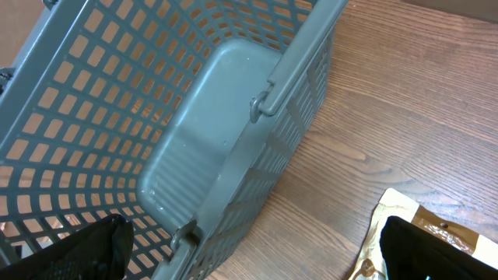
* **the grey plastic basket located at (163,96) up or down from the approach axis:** Down.
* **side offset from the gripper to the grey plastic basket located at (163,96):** Left by 15 cm.
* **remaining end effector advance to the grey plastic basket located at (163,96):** 35 cm.
